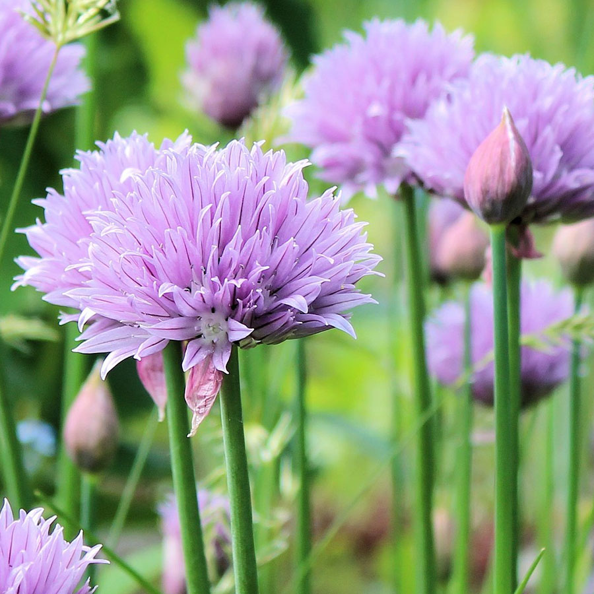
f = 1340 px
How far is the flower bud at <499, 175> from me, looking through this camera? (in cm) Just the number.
18.2
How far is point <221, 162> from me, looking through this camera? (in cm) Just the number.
16.7
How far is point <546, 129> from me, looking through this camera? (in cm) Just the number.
20.4
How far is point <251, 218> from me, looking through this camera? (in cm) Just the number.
16.4
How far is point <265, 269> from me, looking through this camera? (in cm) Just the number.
16.2
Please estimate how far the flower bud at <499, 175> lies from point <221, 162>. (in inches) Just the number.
1.6
